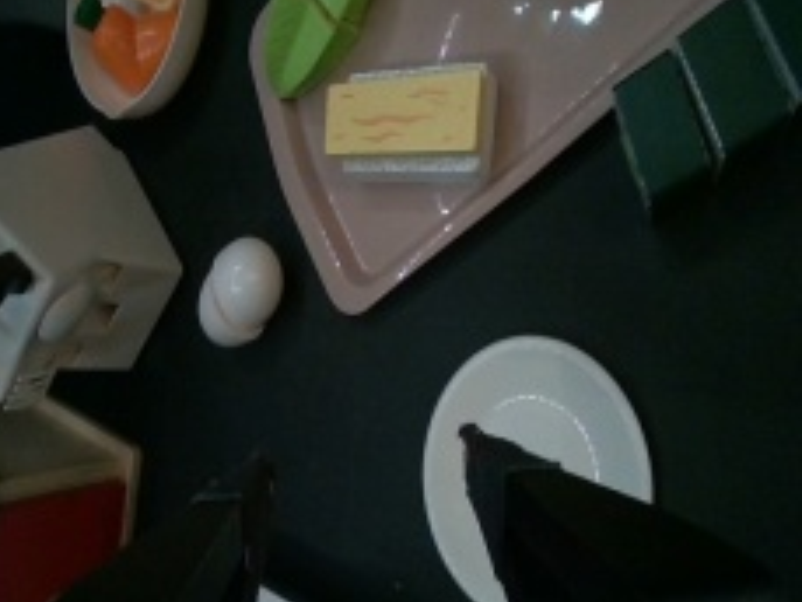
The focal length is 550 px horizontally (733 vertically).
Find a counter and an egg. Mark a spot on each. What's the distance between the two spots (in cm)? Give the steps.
Counter: at (327, 404), depth ≈ 32.2 cm
Egg: at (243, 288), depth ≈ 30.1 cm
Gap across the image ≈ 6.6 cm
Depth gap = 32.2 - 30.1 = 2.1 cm
Distance = √(gap across the image² + depth gap²) = √(6.6² + 2.1²) = 6.9 cm
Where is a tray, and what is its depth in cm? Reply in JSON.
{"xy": [572, 89], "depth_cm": 26.7}
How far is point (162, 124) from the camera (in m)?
0.38
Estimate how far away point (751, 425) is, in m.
0.23
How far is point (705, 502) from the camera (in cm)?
23.9
